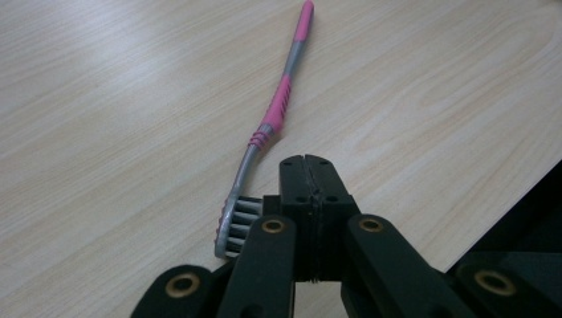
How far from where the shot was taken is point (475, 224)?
129 millimetres

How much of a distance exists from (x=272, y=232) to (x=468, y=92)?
156mm

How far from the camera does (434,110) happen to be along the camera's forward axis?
16.0 centimetres

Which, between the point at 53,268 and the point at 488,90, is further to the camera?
the point at 488,90

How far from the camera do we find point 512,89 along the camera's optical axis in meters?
0.162

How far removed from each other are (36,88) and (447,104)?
0.265m

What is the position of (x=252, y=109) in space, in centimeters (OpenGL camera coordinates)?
(-1.7, 3.0, -17.1)

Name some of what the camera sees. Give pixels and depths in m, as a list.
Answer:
- toothbrush (279, 105): 0.162 m

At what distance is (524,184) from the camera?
0.136 meters

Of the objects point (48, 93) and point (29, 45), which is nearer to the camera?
point (48, 93)

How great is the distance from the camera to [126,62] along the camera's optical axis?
20.0 centimetres

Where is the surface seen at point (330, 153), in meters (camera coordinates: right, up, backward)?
(0.026, 0.003, -0.153)

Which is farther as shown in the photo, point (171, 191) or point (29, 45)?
point (29, 45)

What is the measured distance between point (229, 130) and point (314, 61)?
0.236 ft

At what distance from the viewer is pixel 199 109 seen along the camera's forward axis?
175mm

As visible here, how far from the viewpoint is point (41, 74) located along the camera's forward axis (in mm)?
202

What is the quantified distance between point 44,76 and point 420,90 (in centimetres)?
25.2

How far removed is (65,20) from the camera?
0.757ft
